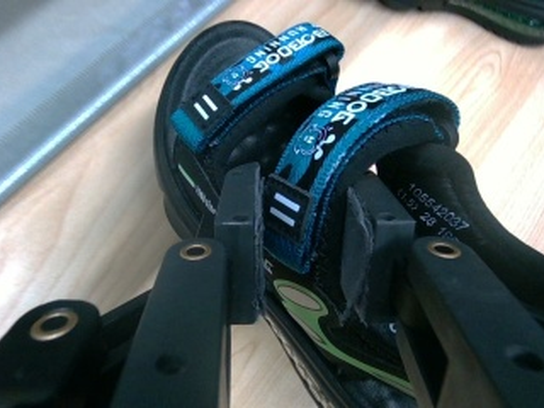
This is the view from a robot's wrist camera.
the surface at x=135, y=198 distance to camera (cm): 20
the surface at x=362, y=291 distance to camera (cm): 8
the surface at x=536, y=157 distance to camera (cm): 25
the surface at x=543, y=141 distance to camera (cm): 25
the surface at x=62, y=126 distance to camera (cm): 21
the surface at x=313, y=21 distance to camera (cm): 25
